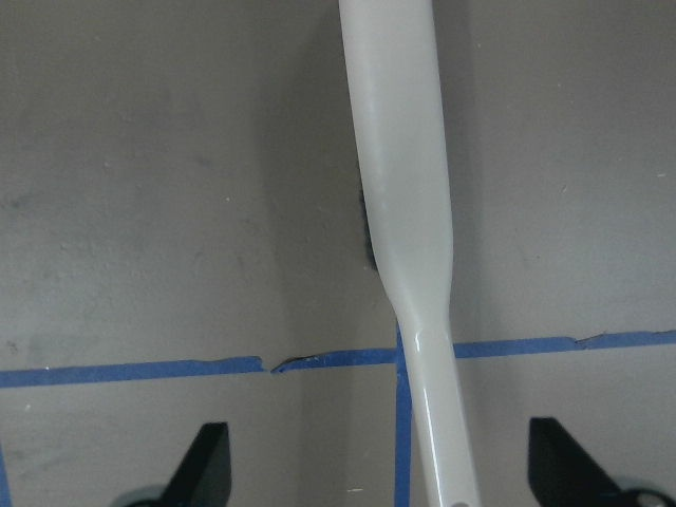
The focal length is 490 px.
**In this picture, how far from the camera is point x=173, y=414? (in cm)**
28.3 centimetres

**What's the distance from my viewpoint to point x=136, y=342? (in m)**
0.271 metres

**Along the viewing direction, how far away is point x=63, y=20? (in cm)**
23.0 centimetres

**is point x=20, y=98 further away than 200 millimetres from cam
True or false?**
true

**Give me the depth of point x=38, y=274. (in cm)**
25.6 centimetres

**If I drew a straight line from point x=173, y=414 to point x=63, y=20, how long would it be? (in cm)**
21.2 centimetres

